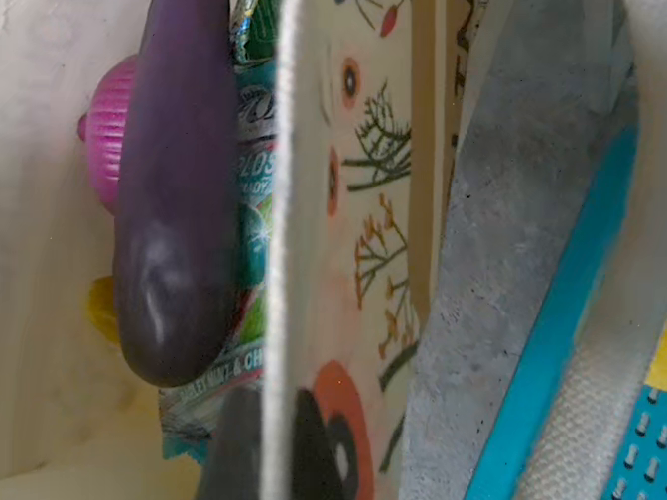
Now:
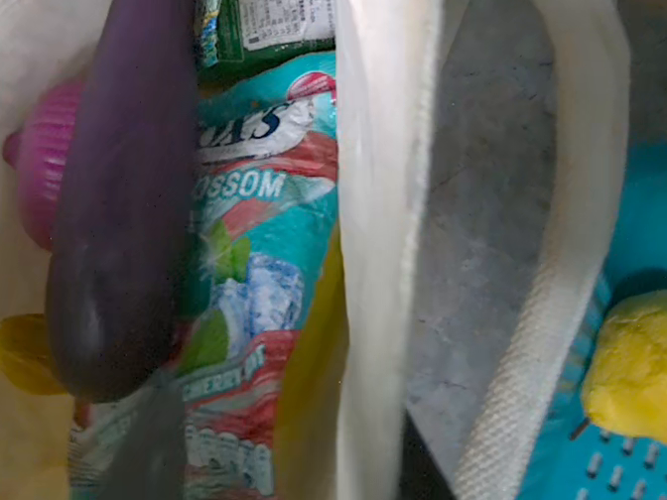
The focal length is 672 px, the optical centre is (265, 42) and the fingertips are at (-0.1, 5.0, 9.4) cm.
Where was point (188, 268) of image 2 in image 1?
[243, 238]
